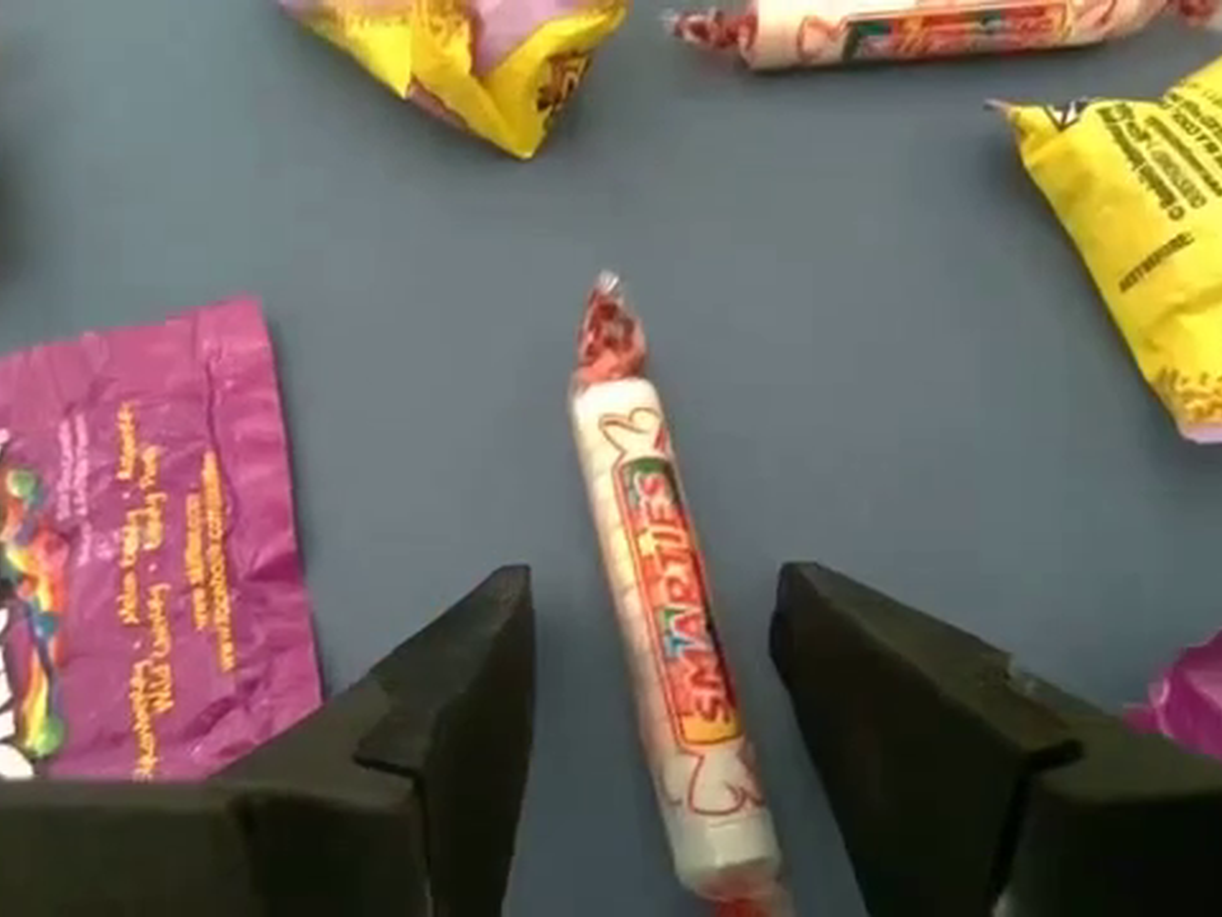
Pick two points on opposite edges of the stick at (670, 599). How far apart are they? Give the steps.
Actual span: about 1.1 cm
Edge pixels: (617, 613), (709, 590)
Apparent span = sqrt((709 - 617)^2 + (613 - 590)^2) = 95 px
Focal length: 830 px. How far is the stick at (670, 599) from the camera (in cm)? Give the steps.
Distance from the camera = focal length * actual span / apparent span = 830 * 1.1 / 95 = 9.6 cm
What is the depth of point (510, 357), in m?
0.124
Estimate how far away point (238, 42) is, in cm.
15.7
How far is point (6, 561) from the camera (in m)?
0.115
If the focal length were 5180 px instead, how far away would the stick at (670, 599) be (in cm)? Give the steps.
Distance from the camera = focal length * actual span / apparent span = 5180 * 1.1 / 95 = 60.0 cm
